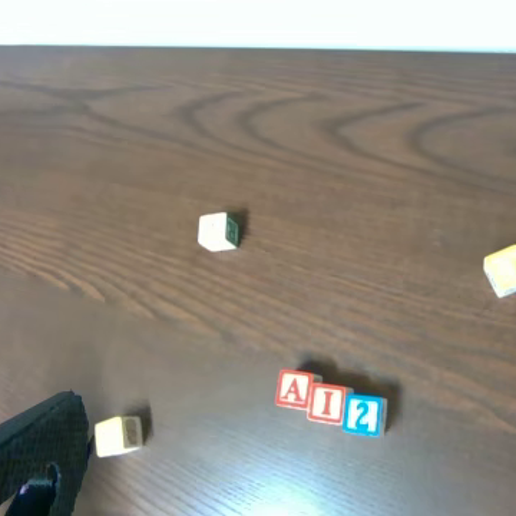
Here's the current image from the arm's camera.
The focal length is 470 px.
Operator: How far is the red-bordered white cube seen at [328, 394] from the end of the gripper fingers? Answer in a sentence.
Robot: The distance separating the red-bordered white cube seen at [328, 394] from the fingertips is 0.301 m.
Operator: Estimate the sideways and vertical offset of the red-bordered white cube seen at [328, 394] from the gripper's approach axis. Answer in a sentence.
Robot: The in-plane displacement from the gripper axis to the red-bordered white cube seen at [328, 394] amounts to 0.017 m to the right and 0.193 m down.
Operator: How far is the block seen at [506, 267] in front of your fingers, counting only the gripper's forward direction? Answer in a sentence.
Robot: Looking down the gripper's axis, the fingertips are behind the block seen at [506, 267] by 0.264 m.
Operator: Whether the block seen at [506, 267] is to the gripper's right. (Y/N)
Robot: Y
